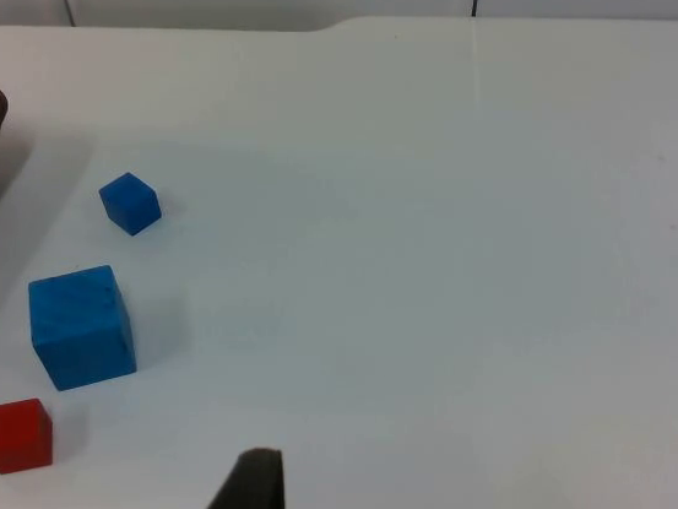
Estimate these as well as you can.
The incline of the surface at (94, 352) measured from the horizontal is 89°.
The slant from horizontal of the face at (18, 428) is 1°.
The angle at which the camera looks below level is 46°.
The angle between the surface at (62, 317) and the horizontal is 1°.
